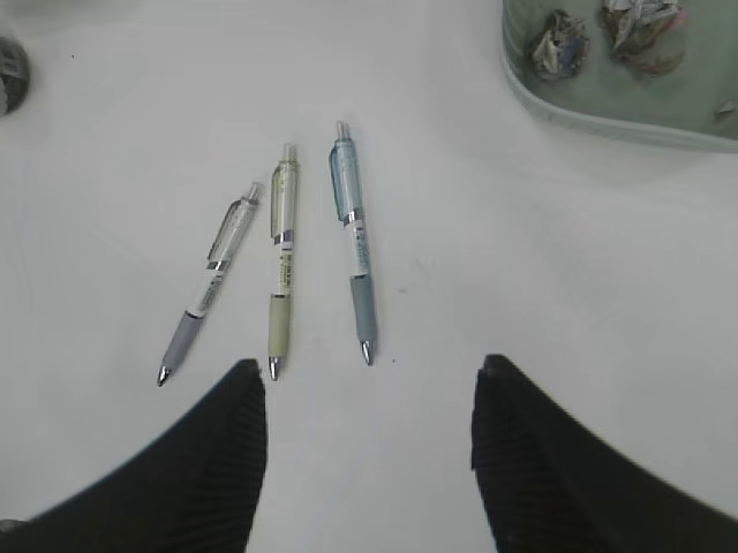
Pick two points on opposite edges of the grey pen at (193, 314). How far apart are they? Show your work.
Actual span ≈ 15.0 cm
Endpoints: (160, 386), (254, 184)
Span in the image = √((254 - 160)² + (386 - 184)²) = 223 px
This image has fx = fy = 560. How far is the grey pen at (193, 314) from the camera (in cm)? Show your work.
Depth = focal length × actual span / span in the image = 560 × 15.0 / 223 = 37.7 cm
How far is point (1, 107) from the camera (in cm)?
38.5
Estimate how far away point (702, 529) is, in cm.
6.2
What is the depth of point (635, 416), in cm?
32.2
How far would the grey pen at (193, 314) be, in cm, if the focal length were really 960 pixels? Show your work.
Depth = focal length × actual span / span in the image = 960 × 15.0 / 223 = 64.6 cm
